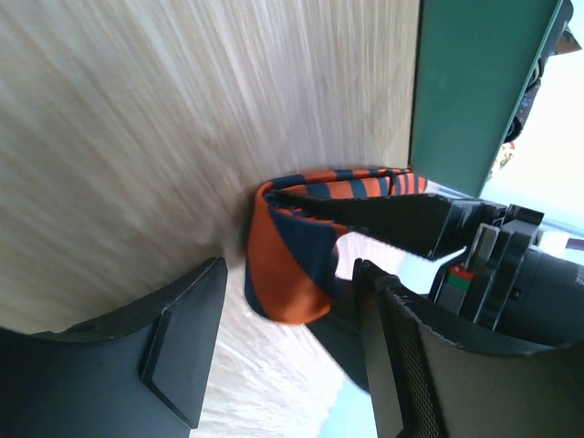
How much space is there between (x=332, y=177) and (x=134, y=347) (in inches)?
6.22

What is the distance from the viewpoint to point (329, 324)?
0.147 metres

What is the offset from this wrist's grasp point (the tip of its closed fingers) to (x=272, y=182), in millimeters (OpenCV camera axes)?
(-7, -34, 11)

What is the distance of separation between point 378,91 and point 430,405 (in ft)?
0.713

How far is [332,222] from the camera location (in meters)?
0.139

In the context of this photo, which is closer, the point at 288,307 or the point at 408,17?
the point at 288,307

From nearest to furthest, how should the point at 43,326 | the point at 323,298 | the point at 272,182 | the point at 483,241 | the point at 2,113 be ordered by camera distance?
the point at 2,113
the point at 43,326
the point at 483,241
the point at 323,298
the point at 272,182

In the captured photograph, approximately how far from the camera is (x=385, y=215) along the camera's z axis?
0.131 meters

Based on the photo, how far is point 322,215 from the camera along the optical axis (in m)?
0.146

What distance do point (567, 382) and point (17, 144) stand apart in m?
0.097

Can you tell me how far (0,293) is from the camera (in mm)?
79

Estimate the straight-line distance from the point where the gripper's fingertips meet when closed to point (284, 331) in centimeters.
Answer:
12.5

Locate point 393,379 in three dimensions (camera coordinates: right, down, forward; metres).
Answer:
(0.025, 0.040, 0.088)

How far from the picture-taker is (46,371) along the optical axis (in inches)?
1.84

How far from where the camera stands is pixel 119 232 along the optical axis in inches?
3.99

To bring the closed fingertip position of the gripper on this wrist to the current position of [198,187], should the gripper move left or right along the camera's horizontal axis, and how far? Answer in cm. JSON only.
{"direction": "left", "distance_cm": 3.0}

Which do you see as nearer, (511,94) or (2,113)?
(2,113)

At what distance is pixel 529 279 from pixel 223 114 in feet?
0.412

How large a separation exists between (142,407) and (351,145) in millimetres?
200

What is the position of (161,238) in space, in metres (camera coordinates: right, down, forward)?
(-0.043, 0.007, 0.117)

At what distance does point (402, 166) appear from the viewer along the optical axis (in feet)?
1.299

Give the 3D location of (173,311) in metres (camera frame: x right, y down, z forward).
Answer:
(-0.029, 0.022, 0.085)

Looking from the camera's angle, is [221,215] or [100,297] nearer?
[100,297]

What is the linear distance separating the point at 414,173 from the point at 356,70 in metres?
0.244

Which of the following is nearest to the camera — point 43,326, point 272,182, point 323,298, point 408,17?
point 43,326

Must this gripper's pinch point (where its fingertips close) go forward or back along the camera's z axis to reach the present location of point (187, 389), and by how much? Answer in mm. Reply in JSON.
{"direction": "back", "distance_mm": 51}

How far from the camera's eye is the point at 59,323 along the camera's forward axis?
9.5cm
